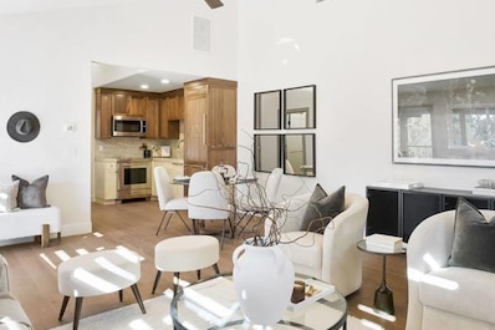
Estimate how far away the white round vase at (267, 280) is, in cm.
171.7
